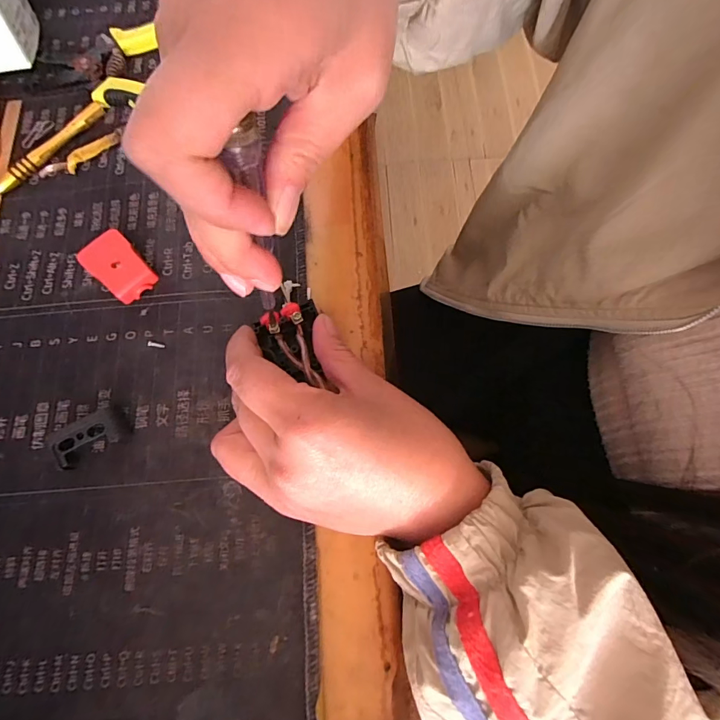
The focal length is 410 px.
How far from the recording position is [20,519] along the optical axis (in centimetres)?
22.0

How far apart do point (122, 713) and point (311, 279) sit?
23.9 cm

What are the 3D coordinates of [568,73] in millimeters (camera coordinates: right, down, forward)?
(118, -162, 231)

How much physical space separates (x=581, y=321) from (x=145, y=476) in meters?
0.279

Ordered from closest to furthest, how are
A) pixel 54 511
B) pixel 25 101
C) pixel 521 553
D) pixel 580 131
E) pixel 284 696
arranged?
pixel 521 553, pixel 284 696, pixel 54 511, pixel 580 131, pixel 25 101

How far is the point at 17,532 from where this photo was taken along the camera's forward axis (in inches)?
8.62

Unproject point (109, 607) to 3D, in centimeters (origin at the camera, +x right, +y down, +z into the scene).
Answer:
(-12.5, 12.3, 20.8)

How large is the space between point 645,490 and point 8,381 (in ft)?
1.195

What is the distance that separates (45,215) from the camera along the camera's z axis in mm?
278

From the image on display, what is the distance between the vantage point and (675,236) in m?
0.200

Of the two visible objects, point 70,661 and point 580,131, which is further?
point 580,131

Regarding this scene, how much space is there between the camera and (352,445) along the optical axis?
0.168 metres

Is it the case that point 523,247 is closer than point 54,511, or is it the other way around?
point 54,511

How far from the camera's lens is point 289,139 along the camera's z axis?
0.146m

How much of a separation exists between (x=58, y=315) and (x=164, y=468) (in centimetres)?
12.0

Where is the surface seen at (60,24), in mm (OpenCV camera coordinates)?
(-245, -274, 338)

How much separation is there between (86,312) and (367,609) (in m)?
0.234

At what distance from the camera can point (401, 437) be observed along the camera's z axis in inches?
6.97

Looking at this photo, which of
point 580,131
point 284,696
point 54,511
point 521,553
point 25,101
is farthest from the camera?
point 25,101

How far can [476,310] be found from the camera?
0.372 metres

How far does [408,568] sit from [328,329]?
4.87 inches

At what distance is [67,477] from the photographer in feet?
0.741

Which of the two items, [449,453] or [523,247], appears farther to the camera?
[523,247]
